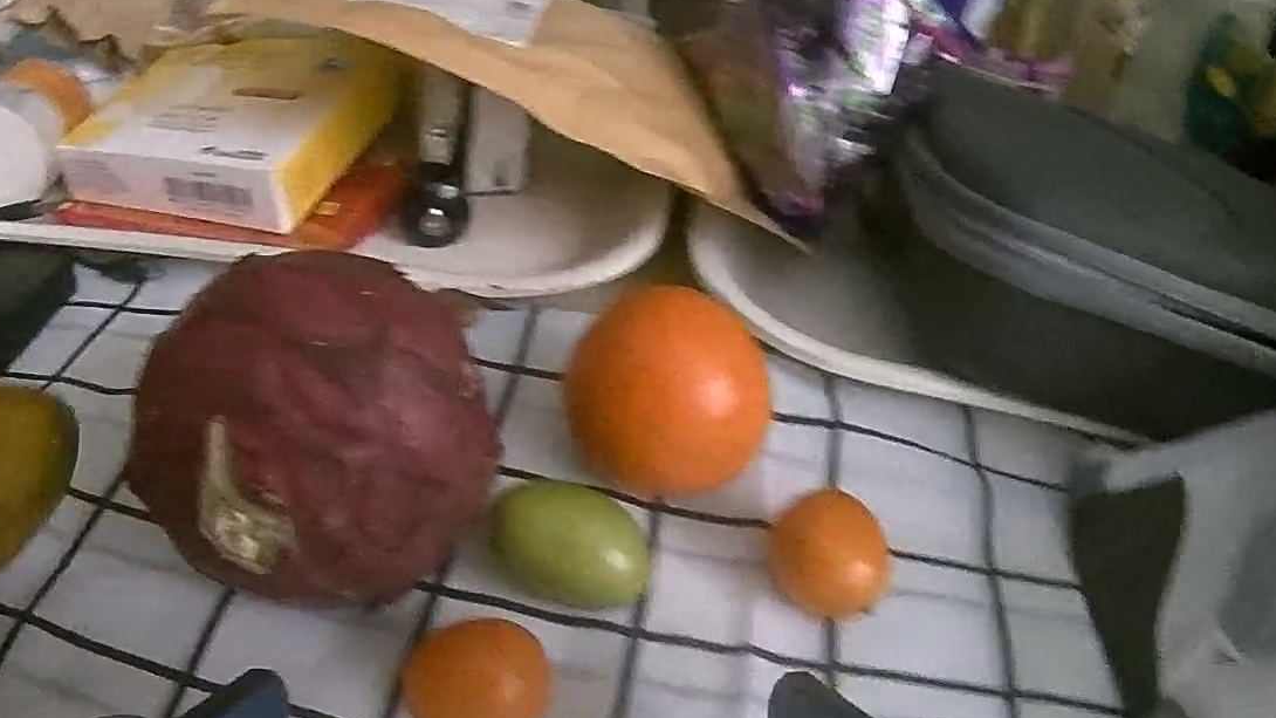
Q1. Point to a white tray, then give the depth in metres. Write can't see it for anything that's not in the picture.
A1. <544, 260>, 0.286 m

Q2. Where in the image can you see a grey case? Write can't see it for anything that's not in the picture.
A2. <1130, 278>

Q3. Find the true width of the large dark-red fruit. Give it in metres. Write can't see it for anything that's not in the picture.
A3. 0.074

Q4. Locate a yellow box and estimate the distance from the camera (metres). Write can't see it for anything that's not in the picture.
A4. <228, 137>, 0.285 m

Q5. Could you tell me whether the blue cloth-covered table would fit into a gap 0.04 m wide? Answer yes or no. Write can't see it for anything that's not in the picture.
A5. can't see it

